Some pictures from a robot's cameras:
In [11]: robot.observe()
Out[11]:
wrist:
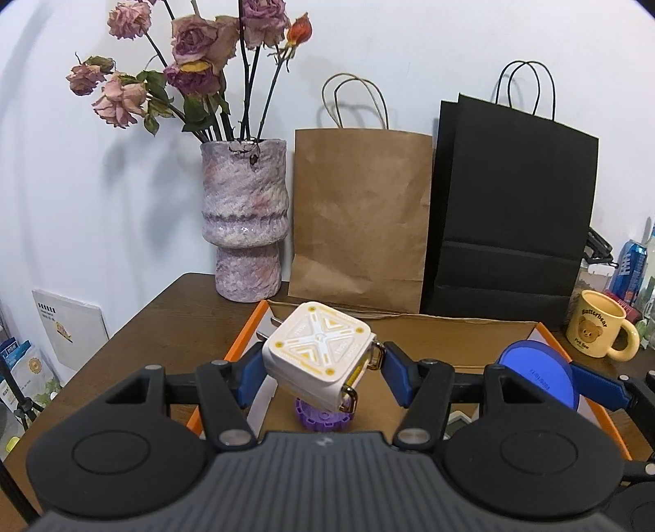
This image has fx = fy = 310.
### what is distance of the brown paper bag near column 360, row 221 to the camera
43.8 centimetres.

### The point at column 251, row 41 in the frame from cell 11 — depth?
25.6 centimetres.

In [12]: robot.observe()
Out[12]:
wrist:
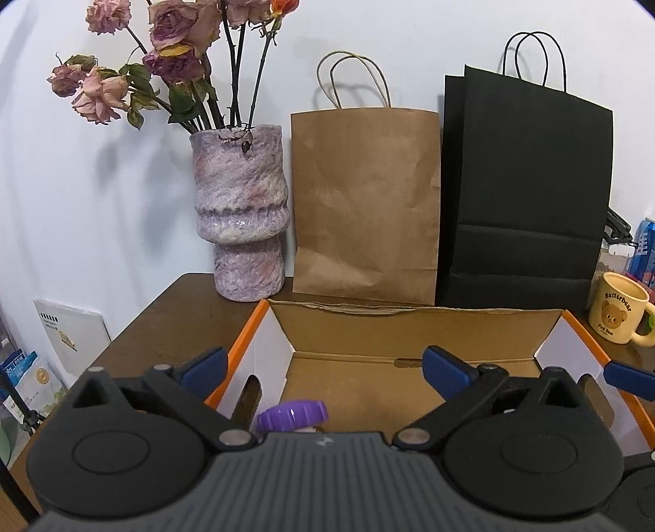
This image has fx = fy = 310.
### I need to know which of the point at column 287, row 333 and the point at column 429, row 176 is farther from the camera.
The point at column 429, row 176.

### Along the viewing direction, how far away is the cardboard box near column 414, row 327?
29.3 centimetres.

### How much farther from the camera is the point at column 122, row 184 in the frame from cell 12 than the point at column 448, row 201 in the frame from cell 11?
13.0 centimetres.

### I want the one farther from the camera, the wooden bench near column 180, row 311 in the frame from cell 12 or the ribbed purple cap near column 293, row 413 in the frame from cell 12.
The wooden bench.

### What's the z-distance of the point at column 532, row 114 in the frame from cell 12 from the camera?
28.0 centimetres.

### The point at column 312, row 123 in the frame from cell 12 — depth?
38.8 centimetres.

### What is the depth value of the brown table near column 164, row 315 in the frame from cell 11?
41.3 centimetres.

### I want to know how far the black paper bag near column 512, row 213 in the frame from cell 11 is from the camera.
36.2 centimetres.

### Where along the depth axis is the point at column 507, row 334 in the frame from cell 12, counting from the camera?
28.4 centimetres.

